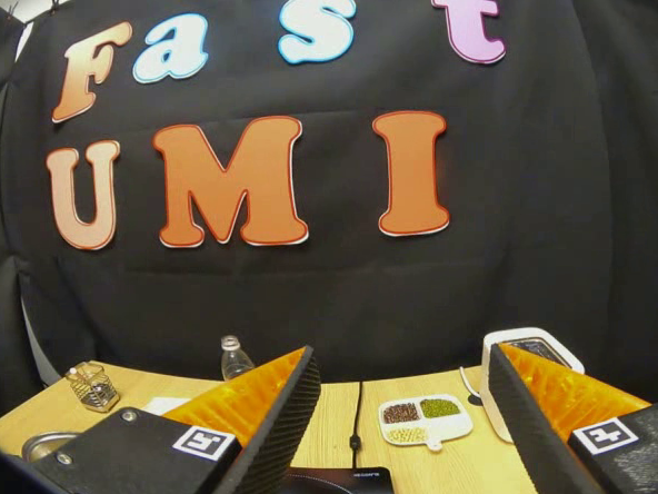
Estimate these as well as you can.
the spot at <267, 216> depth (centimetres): 75
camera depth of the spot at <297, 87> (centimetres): 71
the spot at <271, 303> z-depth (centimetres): 79
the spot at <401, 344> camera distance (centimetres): 80
